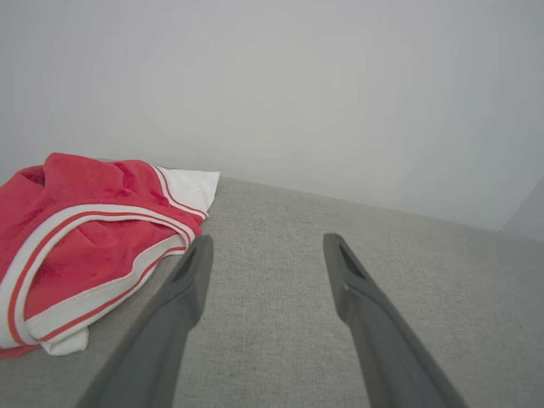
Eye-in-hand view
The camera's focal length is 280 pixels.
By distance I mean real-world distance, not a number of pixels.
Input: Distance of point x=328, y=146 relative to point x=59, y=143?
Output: Estimated: 50.7 centimetres.
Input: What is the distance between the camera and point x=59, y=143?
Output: Looks like 50.7 centimetres.
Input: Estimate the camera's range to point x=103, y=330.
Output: Around 19.4 centimetres.
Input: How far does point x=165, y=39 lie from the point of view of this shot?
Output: Point x=165, y=39 sits about 41.1 centimetres away.
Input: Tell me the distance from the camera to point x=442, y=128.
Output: That's 53.2 centimetres.
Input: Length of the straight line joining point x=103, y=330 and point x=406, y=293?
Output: Just about 25.0 centimetres.
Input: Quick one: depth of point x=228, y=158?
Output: Looks like 53.0 centimetres.
